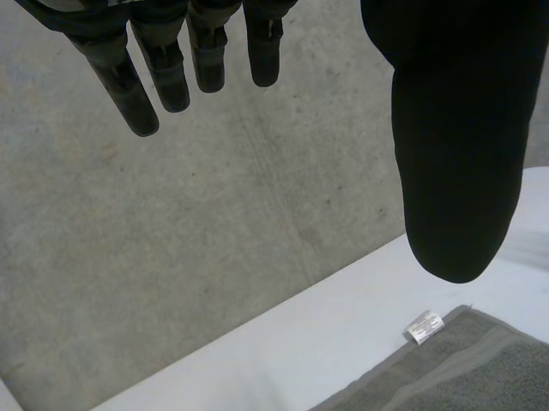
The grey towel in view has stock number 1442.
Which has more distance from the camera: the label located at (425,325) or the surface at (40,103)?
the surface at (40,103)
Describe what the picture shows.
The black fingers of a robot hand reach in from the top, with a grey towel with a small white tag on a white surface below and a bare grey floor beyond.
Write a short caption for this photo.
Robot hand above a towel on a white surface
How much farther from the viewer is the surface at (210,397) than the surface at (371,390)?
106 millimetres
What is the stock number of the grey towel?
1442
